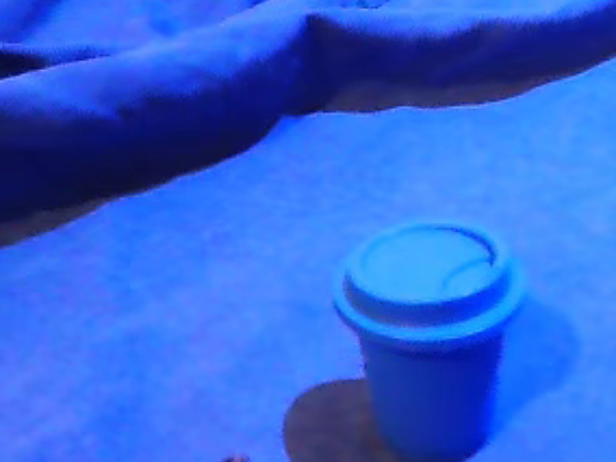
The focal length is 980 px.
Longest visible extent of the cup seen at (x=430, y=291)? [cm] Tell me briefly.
Looks like 4.6 cm.
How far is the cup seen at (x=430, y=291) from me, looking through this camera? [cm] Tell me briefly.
17.5 cm from the camera.
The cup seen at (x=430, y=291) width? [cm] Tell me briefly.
3.0 cm
